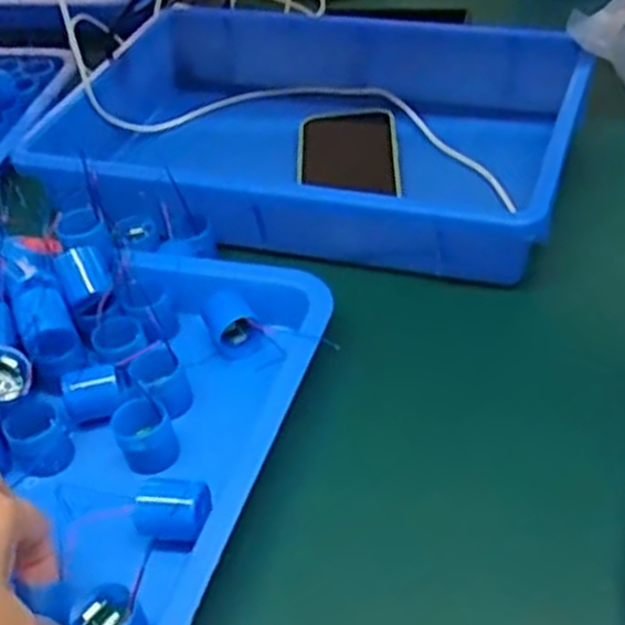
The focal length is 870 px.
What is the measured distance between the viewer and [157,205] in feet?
1.962

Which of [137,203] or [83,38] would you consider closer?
[137,203]

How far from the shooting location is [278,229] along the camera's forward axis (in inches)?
23.18

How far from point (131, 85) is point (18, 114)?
0.097 metres

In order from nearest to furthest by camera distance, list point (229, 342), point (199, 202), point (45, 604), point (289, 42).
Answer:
point (45, 604) → point (229, 342) → point (199, 202) → point (289, 42)

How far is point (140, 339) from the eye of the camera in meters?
0.523

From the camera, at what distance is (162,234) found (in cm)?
60.0

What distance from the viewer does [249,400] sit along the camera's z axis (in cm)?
48.6

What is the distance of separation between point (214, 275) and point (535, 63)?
306 mm

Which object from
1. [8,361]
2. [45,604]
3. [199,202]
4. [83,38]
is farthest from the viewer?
[83,38]

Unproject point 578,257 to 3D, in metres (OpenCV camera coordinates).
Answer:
(0.179, -0.037, 0.581)

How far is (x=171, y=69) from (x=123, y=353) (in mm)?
358

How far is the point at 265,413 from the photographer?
46.4 centimetres

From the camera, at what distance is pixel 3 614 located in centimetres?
31.1

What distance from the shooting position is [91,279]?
0.538m

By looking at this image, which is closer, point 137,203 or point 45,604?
point 45,604

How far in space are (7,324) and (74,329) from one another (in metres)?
0.036

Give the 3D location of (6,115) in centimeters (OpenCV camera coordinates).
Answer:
(-24.9, -15.9, 74.5)

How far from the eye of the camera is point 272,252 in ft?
1.969

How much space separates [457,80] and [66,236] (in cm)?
34.4

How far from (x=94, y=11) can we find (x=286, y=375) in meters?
0.565

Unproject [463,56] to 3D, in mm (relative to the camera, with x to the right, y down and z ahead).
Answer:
(120, -201, 699)

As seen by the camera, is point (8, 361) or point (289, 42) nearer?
point (8, 361)
